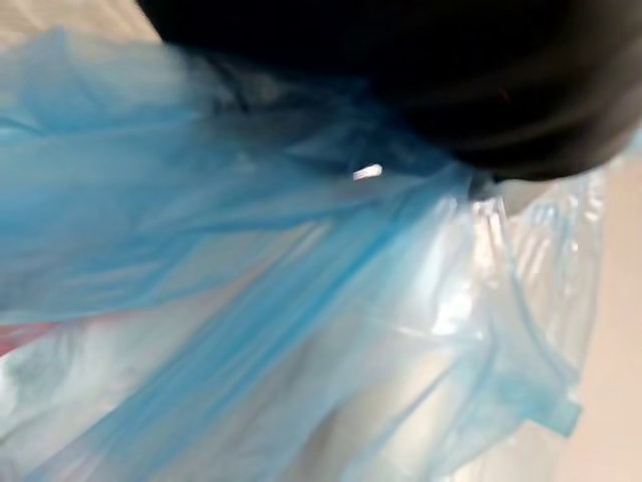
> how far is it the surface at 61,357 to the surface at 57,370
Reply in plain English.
Taking depth into account, the surface at 61,357 and the surface at 57,370 are 0.8 cm apart.
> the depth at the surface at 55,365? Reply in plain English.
In camera coordinates, the surface at 55,365 has a depth of 21.6 cm.
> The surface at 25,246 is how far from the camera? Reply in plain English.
The surface at 25,246 is at a depth of 21.7 cm.
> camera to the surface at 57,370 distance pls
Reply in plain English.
The distance between the lens and the surface at 57,370 is 21.5 cm.
